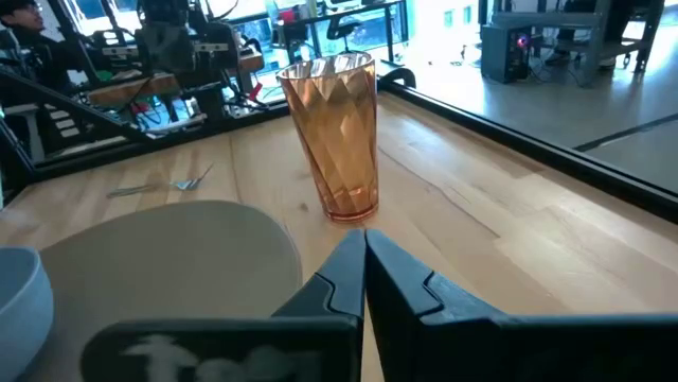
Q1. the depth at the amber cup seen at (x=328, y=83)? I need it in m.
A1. 0.292 m

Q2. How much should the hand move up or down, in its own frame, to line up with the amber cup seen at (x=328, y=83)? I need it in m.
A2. up 0.037 m

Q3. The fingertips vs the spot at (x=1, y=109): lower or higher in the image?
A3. lower

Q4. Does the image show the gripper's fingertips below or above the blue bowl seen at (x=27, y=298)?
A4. above

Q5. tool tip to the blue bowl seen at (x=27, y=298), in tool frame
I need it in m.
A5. left 0.231 m, then down 0.103 m, then forward 0.104 m

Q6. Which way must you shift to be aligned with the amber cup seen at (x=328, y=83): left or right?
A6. left

